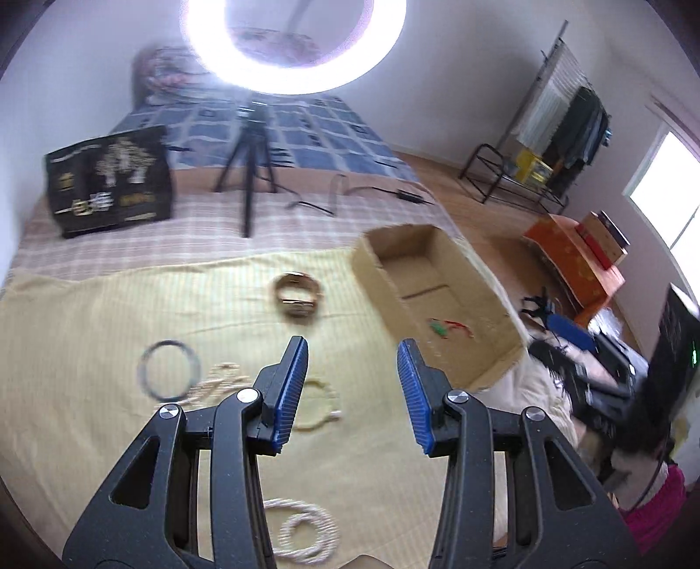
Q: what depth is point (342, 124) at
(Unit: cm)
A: About 94.6 centimetres
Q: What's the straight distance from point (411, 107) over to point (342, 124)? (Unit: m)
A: About 0.937 metres
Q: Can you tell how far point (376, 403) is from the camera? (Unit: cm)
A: About 28.2 centimetres
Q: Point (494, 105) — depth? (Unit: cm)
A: About 161.0 centimetres
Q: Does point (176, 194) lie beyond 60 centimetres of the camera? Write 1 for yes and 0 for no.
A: 0
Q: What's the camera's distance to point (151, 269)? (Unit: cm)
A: About 28.7 centimetres
